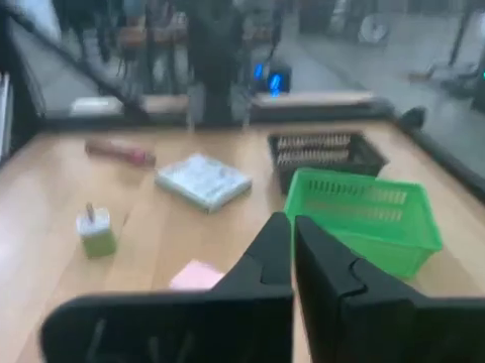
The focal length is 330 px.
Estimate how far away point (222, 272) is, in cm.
34.0
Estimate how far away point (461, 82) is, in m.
3.719
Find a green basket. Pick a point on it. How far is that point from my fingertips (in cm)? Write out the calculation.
Where the fingertips would meet: at (300, 236), depth: about 10.9 cm
Green basket: at (372, 211), depth: about 40.8 cm
Forward = object depth - fingertip depth = 40.8 - 10.9 = 29.9 cm
Right of the fingertips: about 11.9 cm
Down from the fingertips: about 2.0 cm
Total distance = sqrt(forward^2 + right^2 + down^2) = sqrt(29.9^2 + 11.9^2 + 2.0^2) = 32.2 cm
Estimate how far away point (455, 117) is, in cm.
309.7
